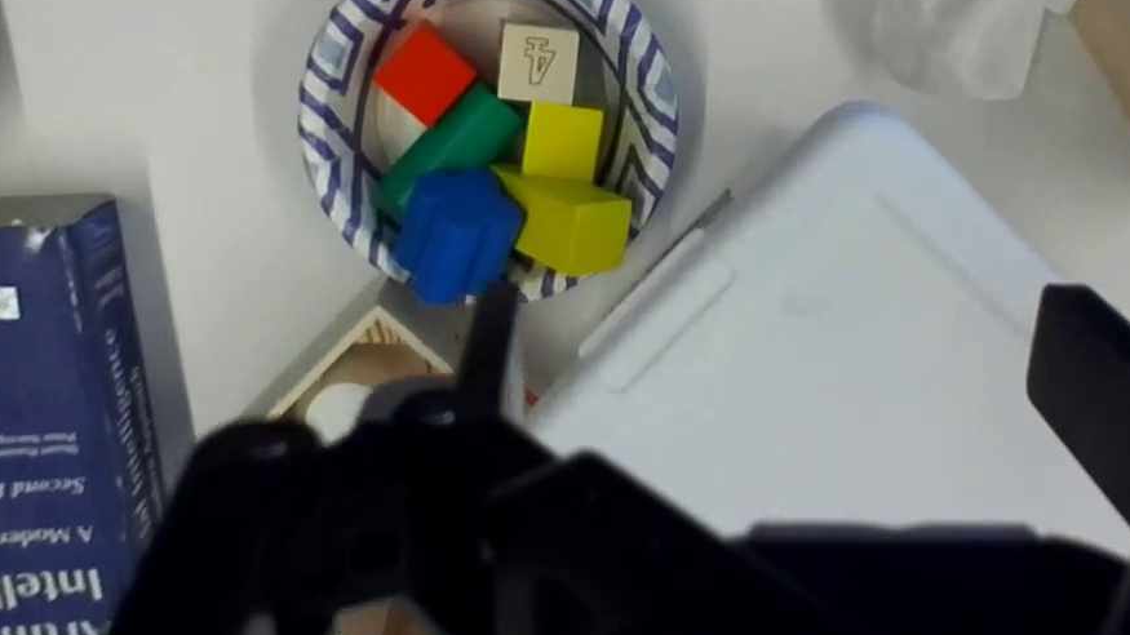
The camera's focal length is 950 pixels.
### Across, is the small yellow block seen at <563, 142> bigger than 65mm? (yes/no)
no

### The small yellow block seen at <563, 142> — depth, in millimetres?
It's about 405mm away.

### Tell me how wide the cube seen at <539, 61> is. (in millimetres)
Roughly 33mm.

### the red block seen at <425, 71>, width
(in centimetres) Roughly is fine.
About 3cm, judging by the image.

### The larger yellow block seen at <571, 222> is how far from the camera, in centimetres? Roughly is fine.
Its depth is about 39cm.

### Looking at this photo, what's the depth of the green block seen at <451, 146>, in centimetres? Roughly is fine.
It's 40cm away.

